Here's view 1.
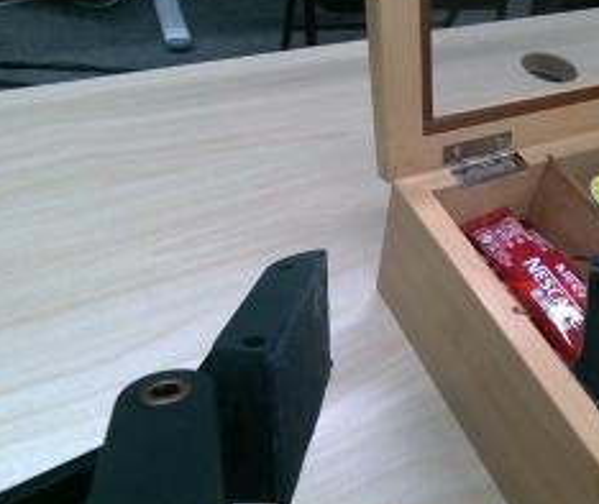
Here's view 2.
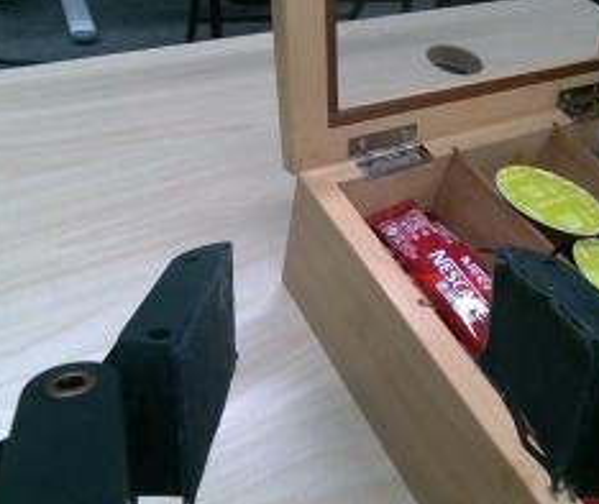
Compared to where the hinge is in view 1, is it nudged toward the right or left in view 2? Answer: Left
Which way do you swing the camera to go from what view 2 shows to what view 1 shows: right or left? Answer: Left
